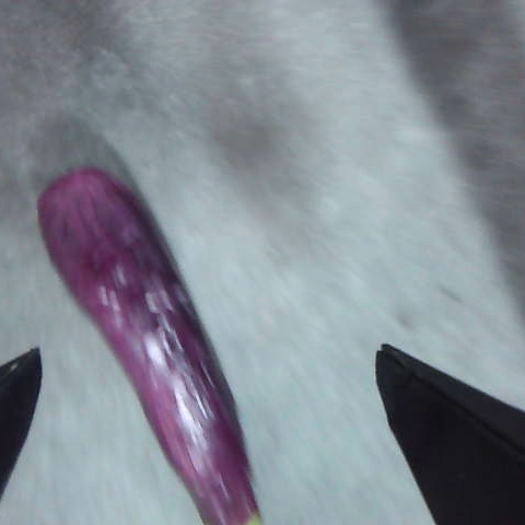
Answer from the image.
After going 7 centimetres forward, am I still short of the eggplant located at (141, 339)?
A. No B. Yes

A

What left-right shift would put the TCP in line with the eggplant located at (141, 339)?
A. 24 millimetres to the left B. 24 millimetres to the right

A

